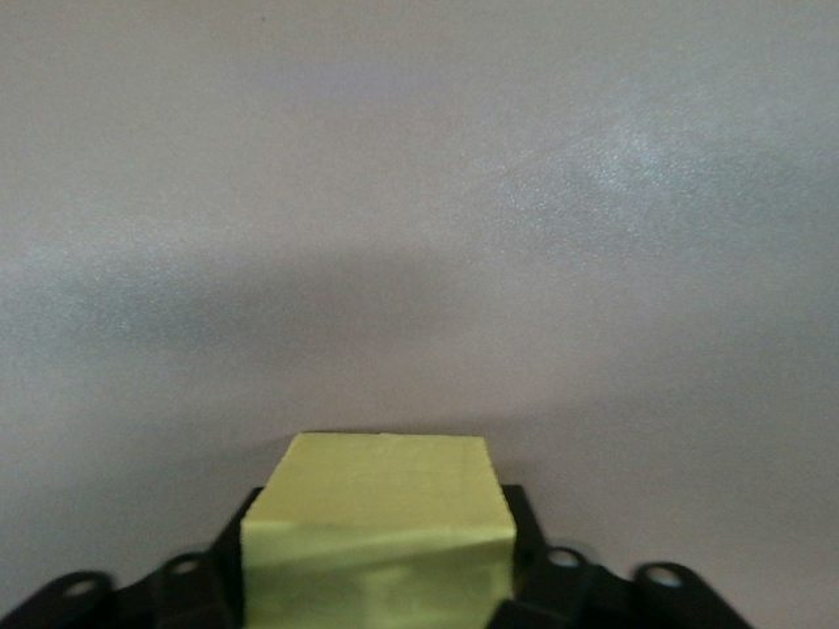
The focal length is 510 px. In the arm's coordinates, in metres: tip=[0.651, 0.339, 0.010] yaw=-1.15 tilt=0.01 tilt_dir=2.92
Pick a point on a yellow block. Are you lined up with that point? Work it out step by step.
Yellow block: pixel (374, 531)
Going straight down, the gripper lands at: (389, 501)
Gap right in the image ~ 0.000 m
Gap up in the image ~ 0.017 m (as if seen from straight overhead; perspective puts the point's pixel below the landing spot)
Image right, in the arm's axes = (cos(yaw), sin(yaw)) = (cos(-1.15), sin(-1.15)) = (0.408, -0.913)
Image up, in the arm's axes = (-sin(yaw), cos(yaw)) = (0.913, 0.408)
Move = gap right * image right + gap up * image up = 0.000 * (0.408, -0.913) + 0.017 * (0.913, 0.408) = (0.016, 0.007) m
Target = tip + move = (0.651, 0.339) + (0.016, 0.007) = (0.667, 0.346) m
Length of the move = sqrt(0.016**2 + 0.007**2) = 0.017 m
Lined up (within 0.02 m)? 0.017 < 0.02, so yes
